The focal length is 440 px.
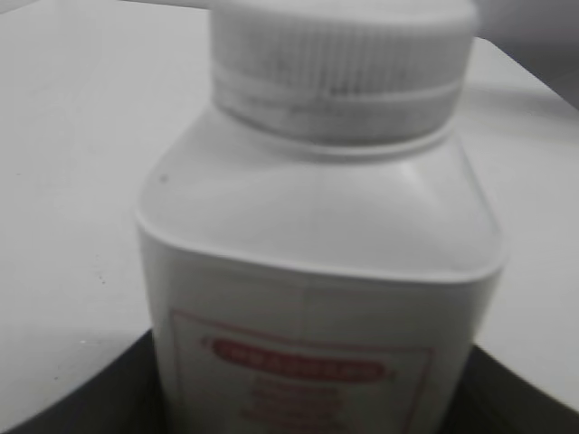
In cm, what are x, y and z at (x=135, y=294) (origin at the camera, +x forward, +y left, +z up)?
(16.5, 5.7, -3.4)

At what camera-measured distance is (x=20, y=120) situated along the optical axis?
0.919 ft

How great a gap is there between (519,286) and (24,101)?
0.32 m

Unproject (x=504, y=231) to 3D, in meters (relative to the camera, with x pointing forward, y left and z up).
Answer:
(0.225, -0.108, -0.014)

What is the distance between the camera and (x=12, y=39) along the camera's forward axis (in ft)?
1.38

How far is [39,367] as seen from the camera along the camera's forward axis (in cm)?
13.5

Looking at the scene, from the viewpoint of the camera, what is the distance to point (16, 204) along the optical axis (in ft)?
0.67

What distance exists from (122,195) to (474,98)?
311mm

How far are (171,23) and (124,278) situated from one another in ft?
1.47

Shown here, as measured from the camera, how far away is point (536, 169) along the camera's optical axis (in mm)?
285

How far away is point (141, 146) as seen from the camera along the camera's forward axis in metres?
0.27

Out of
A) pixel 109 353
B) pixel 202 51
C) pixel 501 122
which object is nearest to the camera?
pixel 109 353

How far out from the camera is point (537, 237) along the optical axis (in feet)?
0.73

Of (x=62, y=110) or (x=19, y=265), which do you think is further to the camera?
(x=62, y=110)

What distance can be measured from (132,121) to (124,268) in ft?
0.49

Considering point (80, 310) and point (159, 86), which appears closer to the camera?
point (80, 310)

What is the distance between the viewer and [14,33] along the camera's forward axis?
0.43m
